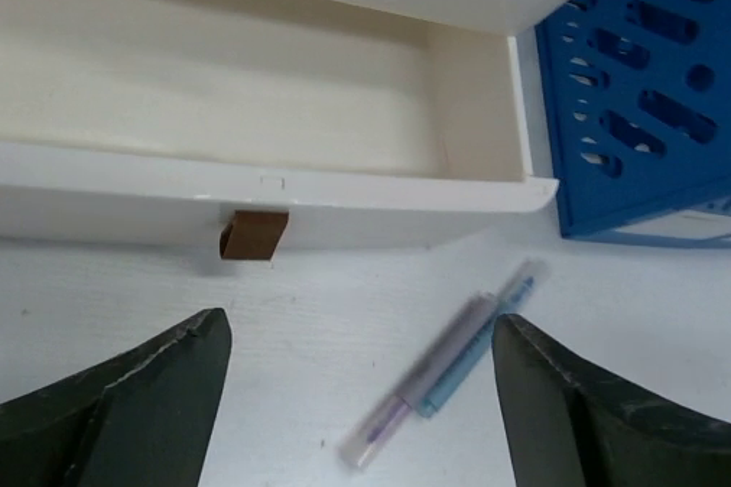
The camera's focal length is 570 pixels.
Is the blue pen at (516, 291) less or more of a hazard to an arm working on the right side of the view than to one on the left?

More

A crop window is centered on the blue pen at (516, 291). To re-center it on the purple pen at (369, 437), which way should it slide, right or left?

Left

